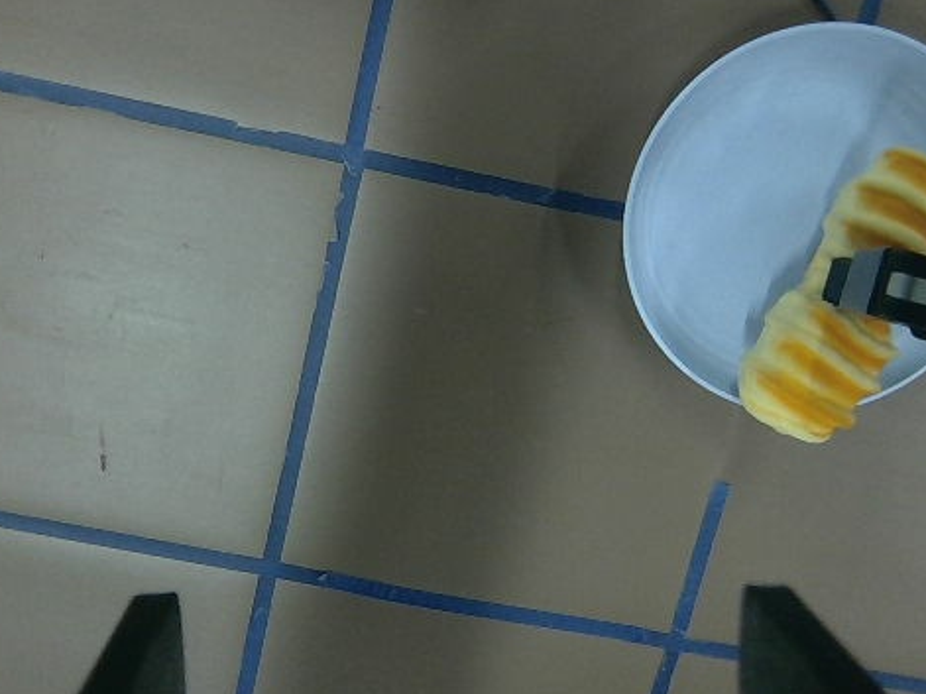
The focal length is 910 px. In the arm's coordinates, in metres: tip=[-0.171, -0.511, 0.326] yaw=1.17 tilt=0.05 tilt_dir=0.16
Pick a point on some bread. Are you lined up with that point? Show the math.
Bread: pixel (818, 356)
Where the gripper would land: (396, 293)
Error right in the picture ≈ 0.202 m
Error up in the picture ≈ -0.027 m
Picture right, in the arm's axes = (cos(yaw), sin(yaw)) = (cos(1.17), sin(1.17)) = (0.390, 0.921)
Picture up, in the arm's axes = (-sin(yaw), cos(yaw)) = (-0.921, 0.390)
Move = error right × picture right + error up × picture up = 0.202 × (0.390, 0.921) + (-0.027) × (-0.921, 0.390) = (0.104, 0.176) m
Target = tip + move = (-0.171, -0.511) + (0.104, 0.176) = (-0.067, -0.335) m
Distance to move = √(0.104² + 0.176²) = 0.204 m
Lined up (within 0.02 m)? 0.204 ≥ 0.02, so no
